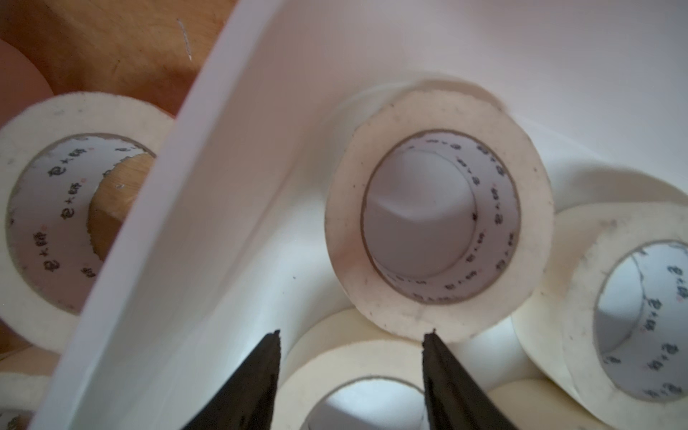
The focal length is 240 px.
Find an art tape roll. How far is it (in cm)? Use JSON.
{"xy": [438, 251], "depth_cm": 15.3}
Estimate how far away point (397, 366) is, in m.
0.116
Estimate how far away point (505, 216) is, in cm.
12.9
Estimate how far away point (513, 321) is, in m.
0.156
